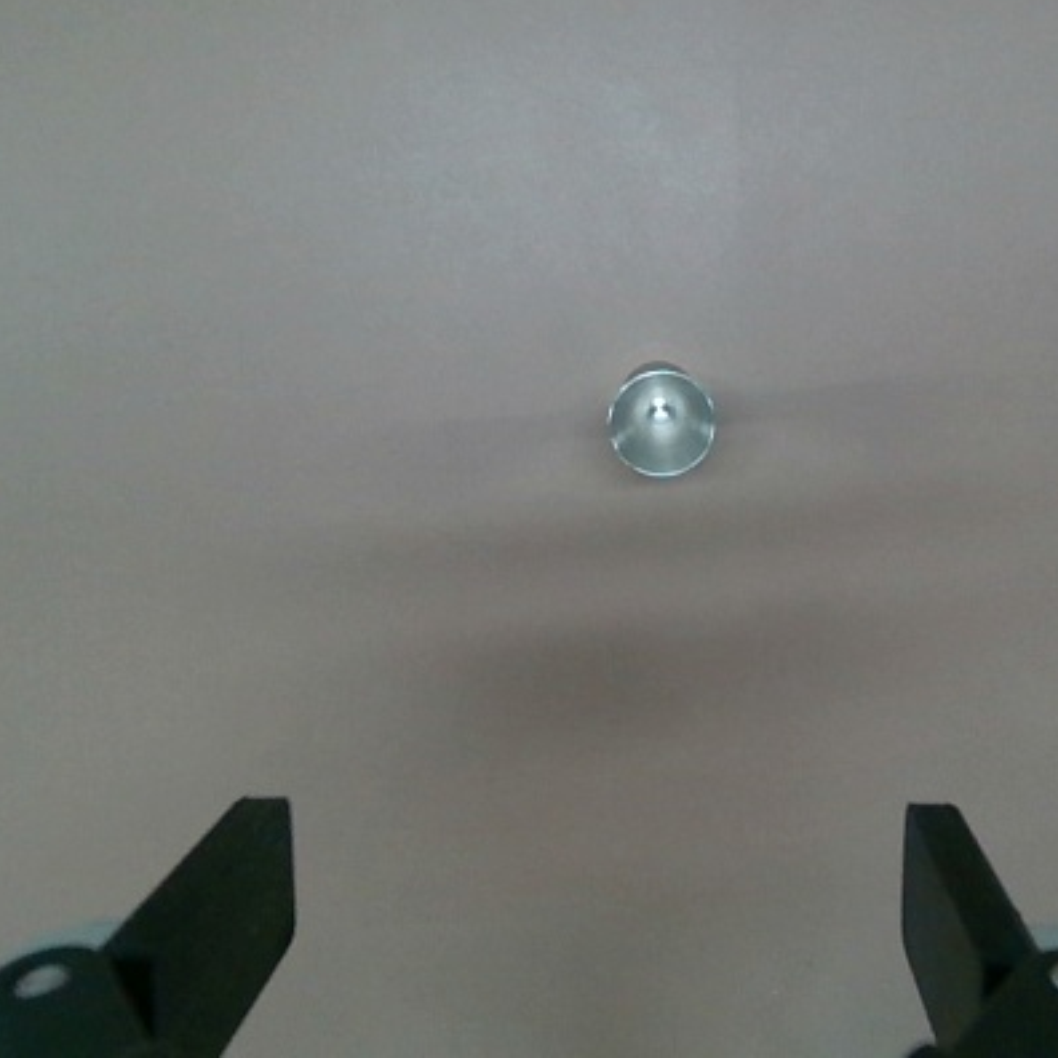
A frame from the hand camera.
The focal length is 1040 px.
The real-world width of the steel hourglass jigger @ (661, 423) is close to 56 mm.
